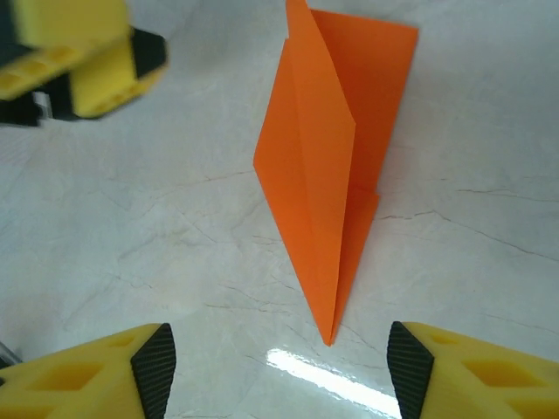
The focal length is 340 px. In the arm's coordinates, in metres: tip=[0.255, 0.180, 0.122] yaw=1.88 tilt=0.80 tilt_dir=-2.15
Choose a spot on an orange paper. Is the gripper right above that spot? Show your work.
Orange paper: at (344, 65)
Going straight down, the gripper lands at: (395, 296)
Error right in the image: about -0.022 m
Error up in the image: about 0.141 m
Image right, in the arm's axes = (cos(yaw), sin(yaw)) = (cos(1.88), sin(1.88)) = (-0.304, 0.953)
Image up, in the arm's axes = (-sin(yaw), cos(yaw)) = (-0.953, -0.304)
Move = error right * image right + error up * image up = -0.022 * (-0.304, 0.953) + 0.141 * (-0.953, -0.304) = (-0.128, -0.064) m
New position = tip + move = (0.255, 0.180) + (-0.128, -0.064) = (0.127, 0.116) m
Length of the move = sqrt((-0.128)^2 + (-0.064)^2) = 0.143 m
Lined up (within 0.02 m)? 0.143 >= 0.02, so no
